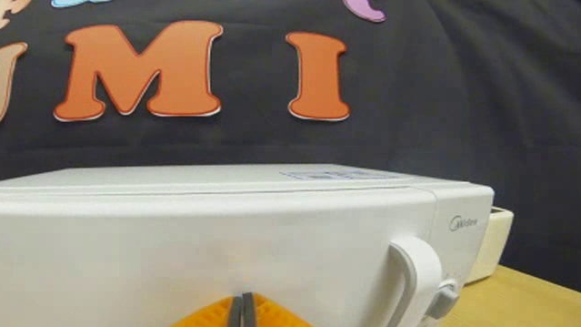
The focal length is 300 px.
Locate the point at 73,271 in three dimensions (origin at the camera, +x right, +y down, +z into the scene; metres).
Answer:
(-0.103, 0.059, 0.103)

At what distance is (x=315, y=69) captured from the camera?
0.706m

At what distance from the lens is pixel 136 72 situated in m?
0.559

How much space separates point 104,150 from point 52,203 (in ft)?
1.797

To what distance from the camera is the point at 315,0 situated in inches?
28.09

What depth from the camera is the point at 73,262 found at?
10.2 cm

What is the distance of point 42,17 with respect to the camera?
459mm

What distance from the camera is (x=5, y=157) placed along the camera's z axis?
45.3cm

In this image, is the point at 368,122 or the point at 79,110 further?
the point at 368,122

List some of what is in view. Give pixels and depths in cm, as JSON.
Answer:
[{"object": "microwave door", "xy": [155, 269], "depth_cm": 11.6}]

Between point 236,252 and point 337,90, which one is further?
point 337,90

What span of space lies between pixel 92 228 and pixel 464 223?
9.21 inches

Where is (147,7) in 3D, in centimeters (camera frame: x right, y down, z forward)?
(-32.2, -45.2, 56.3)

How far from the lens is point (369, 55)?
2.496ft

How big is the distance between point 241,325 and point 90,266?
79mm

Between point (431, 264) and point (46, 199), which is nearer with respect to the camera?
point (46, 199)

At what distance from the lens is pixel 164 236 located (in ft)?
0.379

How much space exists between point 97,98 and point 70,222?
1.897 feet
